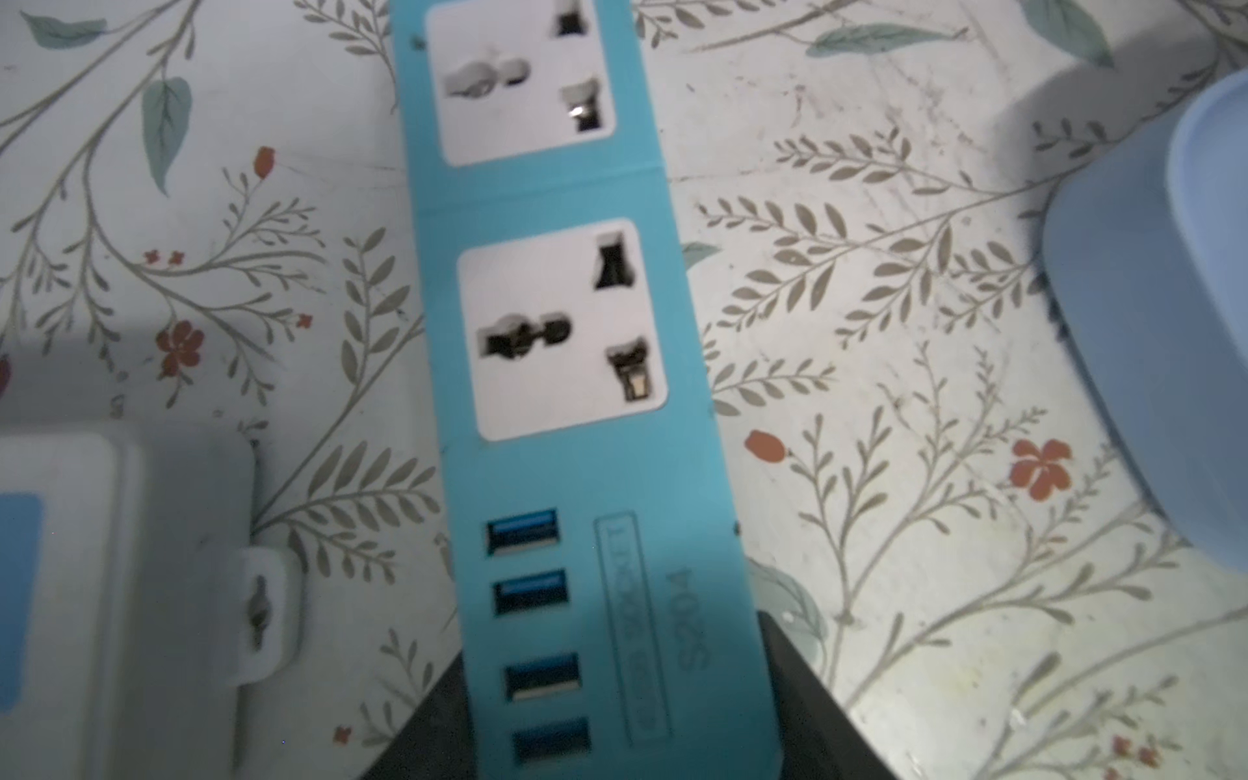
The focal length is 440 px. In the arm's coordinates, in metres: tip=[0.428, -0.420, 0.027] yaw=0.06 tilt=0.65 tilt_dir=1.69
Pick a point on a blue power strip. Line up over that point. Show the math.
Blue power strip: at (634, 608)
Where the gripper would land: (622, 632)
Error right in the image: about 0.004 m
Error up in the image: about 0.015 m
Image right, in the arm's axes = (cos(yaw), sin(yaw)) = (cos(0.06), sin(0.06)) = (0.998, 0.060)
Image up, in the arm's axes = (-sin(yaw), cos(yaw)) = (-0.060, 0.998)
Move = error right * image right + error up * image up = 0.004 * (0.998, 0.060) + 0.015 * (-0.060, 0.998) = (0.003, 0.015) m
Target = tip + move = (0.428, -0.420) + (0.003, 0.015) = (0.431, -0.405) m
Length of the move = sqrt(0.003^2 + 0.015^2) = 0.015 m
Lined up before the move (within 0.02 m)? 0.015 < 0.02, so yes
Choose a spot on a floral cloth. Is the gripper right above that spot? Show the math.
Floral cloth: at (998, 608)
Where the gripper would land: (622, 632)
Error right in the image: about 0.085 m
Error up in the image: about 0.005 m
Image right, in the arm's axes = (cos(yaw), sin(yaw)) = (cos(0.06), sin(0.06)) = (0.998, 0.060)
Image up, in the arm's axes = (-sin(yaw), cos(yaw)) = (-0.060, 0.998)
Move = error right * image right + error up * image up = 0.085 * (0.998, 0.060) + 0.005 * (-0.060, 0.998) = (0.085, 0.010) m
Target = tip + move = (0.428, -0.420) + (0.085, 0.010) = (0.513, -0.410) m
Length of the move = sqrt(0.085^2 + 0.010^2) = 0.086 m
Lined up (within 0.02 m)? 0.086 >= 0.02, so no
